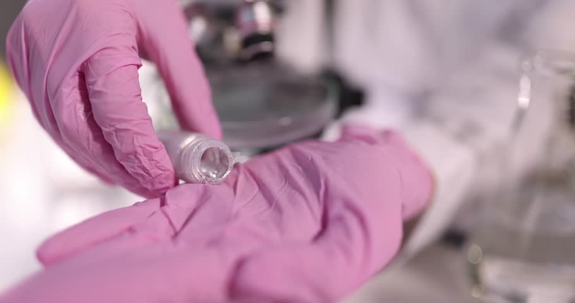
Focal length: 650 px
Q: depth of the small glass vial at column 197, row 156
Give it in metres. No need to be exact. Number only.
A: 0.20
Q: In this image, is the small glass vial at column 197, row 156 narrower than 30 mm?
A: yes
